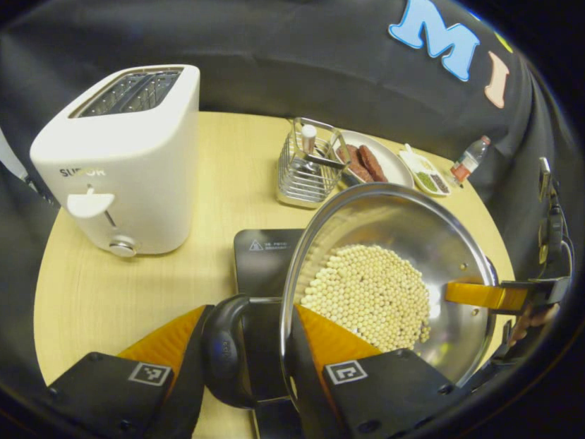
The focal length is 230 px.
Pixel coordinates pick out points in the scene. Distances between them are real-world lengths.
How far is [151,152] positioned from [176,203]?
0.072 metres

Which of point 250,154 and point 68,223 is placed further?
point 250,154

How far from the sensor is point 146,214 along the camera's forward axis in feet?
0.488

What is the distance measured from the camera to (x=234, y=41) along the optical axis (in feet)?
0.934

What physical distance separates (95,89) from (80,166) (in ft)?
0.515

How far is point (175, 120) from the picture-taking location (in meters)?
0.127

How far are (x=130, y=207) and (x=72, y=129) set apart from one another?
8.6 centimetres

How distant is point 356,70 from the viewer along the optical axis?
0.389 m

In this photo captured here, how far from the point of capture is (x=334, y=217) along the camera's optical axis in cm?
19.1

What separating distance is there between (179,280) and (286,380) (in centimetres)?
17.6

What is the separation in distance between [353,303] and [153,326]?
197mm

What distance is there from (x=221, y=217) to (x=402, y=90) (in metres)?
0.569

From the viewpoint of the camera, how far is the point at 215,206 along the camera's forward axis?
285 millimetres

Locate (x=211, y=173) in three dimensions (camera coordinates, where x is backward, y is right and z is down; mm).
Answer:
(-315, -120, -78)

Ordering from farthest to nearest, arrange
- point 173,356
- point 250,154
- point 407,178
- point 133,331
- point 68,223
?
point 407,178, point 250,154, point 68,223, point 133,331, point 173,356

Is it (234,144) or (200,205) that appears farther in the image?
(234,144)

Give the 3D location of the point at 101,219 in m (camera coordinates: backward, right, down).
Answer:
(-0.133, -0.151, 0.001)

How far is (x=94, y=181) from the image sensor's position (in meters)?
0.102

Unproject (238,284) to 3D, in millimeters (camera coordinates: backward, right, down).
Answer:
(-189, -46, 66)

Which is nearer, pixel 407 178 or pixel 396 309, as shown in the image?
pixel 396 309

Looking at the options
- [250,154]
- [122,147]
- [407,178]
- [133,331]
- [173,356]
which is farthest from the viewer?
[407,178]

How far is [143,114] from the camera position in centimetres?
11.7

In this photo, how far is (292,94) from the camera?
43.2cm
